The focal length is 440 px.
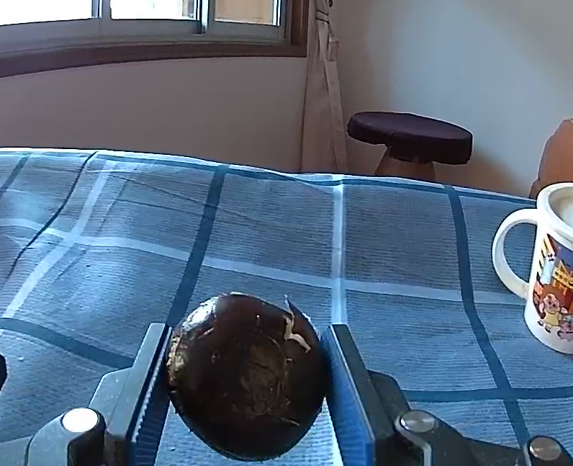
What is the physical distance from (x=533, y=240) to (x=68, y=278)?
1.192 ft

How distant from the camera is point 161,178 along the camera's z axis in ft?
1.233

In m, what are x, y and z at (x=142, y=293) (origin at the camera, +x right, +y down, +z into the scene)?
(-0.098, 0.042, 0.292)

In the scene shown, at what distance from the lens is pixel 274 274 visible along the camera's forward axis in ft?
1.069

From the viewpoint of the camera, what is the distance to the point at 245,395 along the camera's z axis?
96 mm

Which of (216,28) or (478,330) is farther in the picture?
(216,28)

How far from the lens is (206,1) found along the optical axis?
5.453 ft

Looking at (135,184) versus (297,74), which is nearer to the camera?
(135,184)

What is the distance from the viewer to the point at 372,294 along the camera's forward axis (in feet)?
1.046

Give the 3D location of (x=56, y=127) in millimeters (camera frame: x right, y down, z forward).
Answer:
(-720, -331, 1230)

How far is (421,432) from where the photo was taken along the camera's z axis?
0.245ft

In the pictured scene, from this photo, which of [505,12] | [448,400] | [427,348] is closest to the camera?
[448,400]

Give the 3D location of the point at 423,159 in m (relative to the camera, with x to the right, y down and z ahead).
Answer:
(0.633, -0.331, 1.945)

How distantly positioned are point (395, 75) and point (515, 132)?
744 mm

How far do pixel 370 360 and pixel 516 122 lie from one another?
2.234 meters

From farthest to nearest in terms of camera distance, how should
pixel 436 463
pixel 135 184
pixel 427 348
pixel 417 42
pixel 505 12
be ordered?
pixel 417 42, pixel 505 12, pixel 135 184, pixel 427 348, pixel 436 463

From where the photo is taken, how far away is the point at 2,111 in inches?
41.51

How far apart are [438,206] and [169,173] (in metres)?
0.235

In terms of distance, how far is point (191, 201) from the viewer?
0.363m

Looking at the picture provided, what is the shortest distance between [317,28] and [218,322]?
2394 mm

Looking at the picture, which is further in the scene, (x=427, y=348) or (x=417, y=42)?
(x=417, y=42)

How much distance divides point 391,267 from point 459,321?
6.8 cm

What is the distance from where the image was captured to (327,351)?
112 mm
